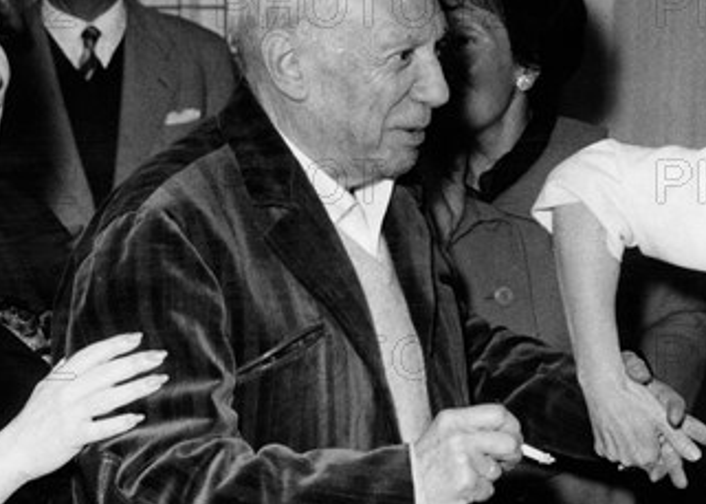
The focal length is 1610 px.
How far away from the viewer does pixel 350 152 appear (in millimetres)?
1687

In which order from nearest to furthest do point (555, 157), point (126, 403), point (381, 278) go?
point (126, 403) < point (381, 278) < point (555, 157)

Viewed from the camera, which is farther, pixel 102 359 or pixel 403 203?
pixel 403 203

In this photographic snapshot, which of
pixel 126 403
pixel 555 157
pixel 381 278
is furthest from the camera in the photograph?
pixel 555 157

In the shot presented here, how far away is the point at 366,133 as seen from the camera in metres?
1.67

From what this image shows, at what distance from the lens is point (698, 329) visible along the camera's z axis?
2331 mm

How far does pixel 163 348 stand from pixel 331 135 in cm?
35

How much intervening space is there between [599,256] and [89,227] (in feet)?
1.77

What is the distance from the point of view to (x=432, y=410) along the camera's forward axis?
5.49ft

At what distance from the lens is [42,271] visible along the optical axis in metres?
1.83

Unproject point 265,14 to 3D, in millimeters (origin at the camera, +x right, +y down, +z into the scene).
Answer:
(-90, -244, 1667)

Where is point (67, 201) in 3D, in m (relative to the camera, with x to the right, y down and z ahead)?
(-0.51, -0.09, 2.93)

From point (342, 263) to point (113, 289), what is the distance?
0.79 feet

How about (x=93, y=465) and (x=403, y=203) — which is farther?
(x=403, y=203)

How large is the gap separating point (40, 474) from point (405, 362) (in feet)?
1.26

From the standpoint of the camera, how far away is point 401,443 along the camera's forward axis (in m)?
1.56

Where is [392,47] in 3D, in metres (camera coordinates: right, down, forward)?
(0.04, -0.21, 1.66)

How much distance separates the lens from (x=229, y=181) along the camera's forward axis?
5.12 ft

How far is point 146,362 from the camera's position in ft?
4.64

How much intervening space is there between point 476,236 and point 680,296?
12.8 inches

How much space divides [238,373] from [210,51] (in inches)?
73.8

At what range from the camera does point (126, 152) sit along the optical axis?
310 centimetres
